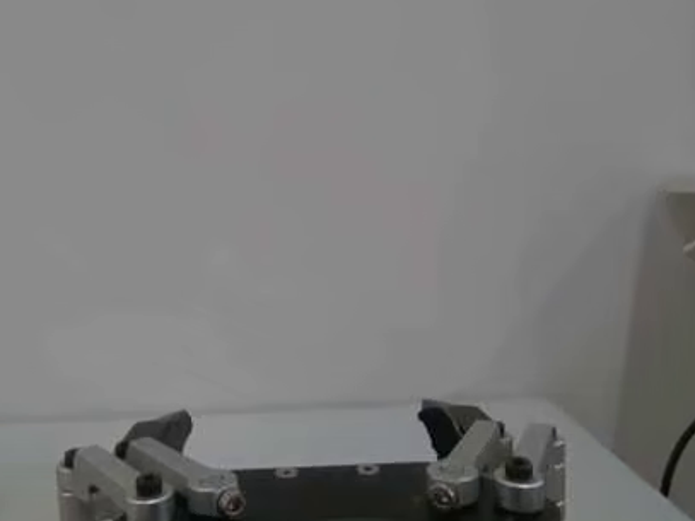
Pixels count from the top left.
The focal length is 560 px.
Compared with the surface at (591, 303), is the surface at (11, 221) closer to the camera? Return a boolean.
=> true
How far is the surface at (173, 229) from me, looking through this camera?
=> 55.1 centimetres
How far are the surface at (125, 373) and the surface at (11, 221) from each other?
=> 19.3 centimetres
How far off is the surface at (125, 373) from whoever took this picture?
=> 56.5 centimetres
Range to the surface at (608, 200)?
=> 61.2 centimetres
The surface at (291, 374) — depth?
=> 59.0 centimetres
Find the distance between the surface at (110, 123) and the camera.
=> 52.8 centimetres
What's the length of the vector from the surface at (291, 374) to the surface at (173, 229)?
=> 19.5 centimetres
